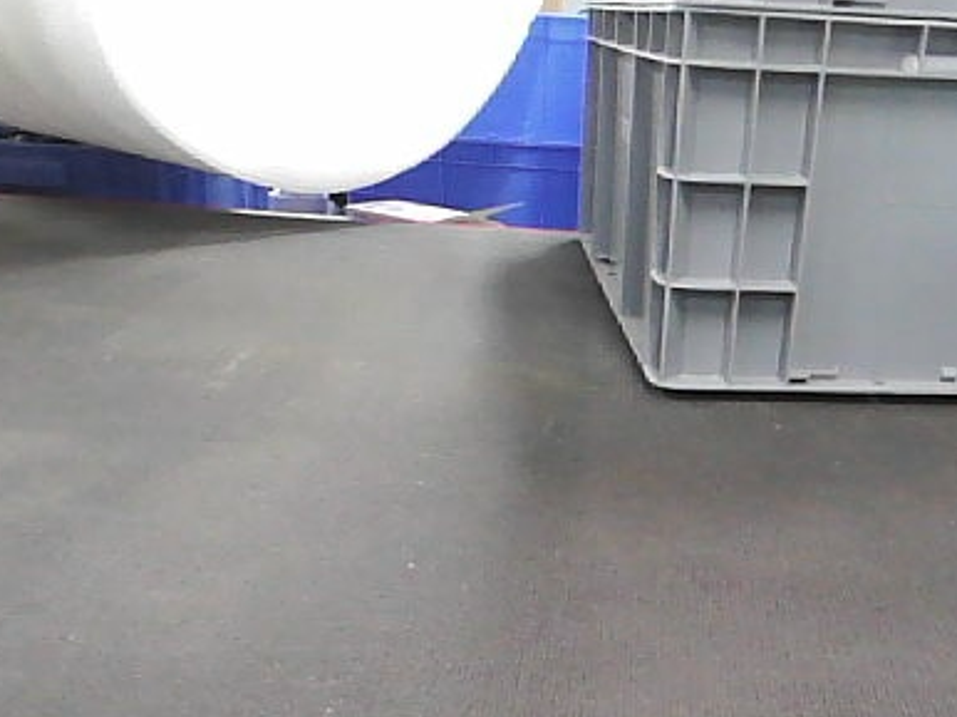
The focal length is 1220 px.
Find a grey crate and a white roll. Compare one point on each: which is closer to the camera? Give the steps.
Grey crate: at (841, 202), depth ~ 75.5 cm
White roll: at (306, 78), depth ~ 116.8 cm
Comparison: 75.5 < 116.8
Answer: grey crate
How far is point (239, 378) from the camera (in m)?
0.790
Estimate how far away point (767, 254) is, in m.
0.764
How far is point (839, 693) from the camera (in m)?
0.465
